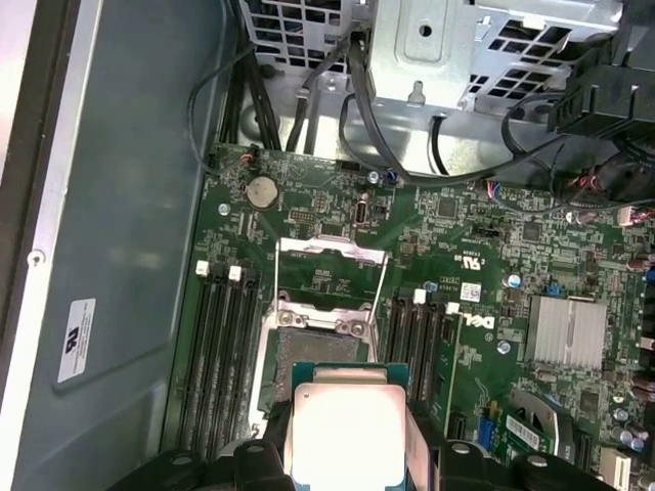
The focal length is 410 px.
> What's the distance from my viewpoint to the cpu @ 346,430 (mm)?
149
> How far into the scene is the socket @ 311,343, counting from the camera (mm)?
261
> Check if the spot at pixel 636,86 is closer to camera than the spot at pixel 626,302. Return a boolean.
True
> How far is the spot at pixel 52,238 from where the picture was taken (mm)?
117
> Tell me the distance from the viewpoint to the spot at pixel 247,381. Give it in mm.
260
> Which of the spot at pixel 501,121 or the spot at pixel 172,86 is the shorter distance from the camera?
spot at pixel 172,86
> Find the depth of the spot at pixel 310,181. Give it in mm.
270
